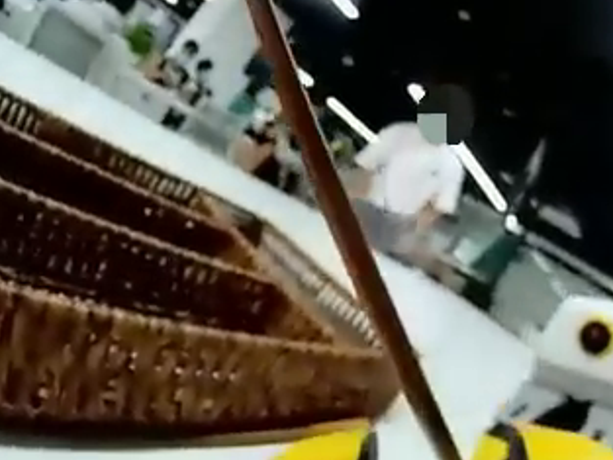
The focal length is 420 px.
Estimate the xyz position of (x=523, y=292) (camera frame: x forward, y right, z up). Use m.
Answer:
(4.141, 2.407, -0.699)

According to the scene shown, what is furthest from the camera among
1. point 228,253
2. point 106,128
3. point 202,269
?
point 106,128

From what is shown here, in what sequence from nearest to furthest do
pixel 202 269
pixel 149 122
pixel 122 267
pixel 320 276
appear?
pixel 122 267
pixel 202 269
pixel 320 276
pixel 149 122

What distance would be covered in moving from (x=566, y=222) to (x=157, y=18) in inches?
204.86

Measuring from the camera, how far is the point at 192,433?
16.3 centimetres

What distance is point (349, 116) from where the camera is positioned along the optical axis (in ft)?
15.070

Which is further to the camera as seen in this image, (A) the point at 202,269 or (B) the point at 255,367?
(A) the point at 202,269

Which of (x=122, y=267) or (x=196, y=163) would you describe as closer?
(x=122, y=267)

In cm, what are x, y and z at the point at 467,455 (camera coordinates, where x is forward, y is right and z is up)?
(27.5, 11.8, -17.9)

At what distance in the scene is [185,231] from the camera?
31.5cm

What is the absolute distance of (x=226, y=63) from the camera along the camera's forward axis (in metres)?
3.852

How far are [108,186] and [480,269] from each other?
1688 millimetres

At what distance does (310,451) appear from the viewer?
90 mm

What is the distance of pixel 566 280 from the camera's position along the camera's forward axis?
3995 mm

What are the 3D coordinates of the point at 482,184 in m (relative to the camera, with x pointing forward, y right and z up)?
(4.460, 2.008, 0.542)

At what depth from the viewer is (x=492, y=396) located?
1.557 feet

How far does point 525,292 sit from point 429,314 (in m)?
3.993

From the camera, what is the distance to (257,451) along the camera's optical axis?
17.6 cm

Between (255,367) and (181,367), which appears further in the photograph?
(255,367)

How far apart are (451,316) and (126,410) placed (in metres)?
0.966

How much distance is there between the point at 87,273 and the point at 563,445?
213 mm

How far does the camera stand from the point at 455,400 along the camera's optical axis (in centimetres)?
39.0
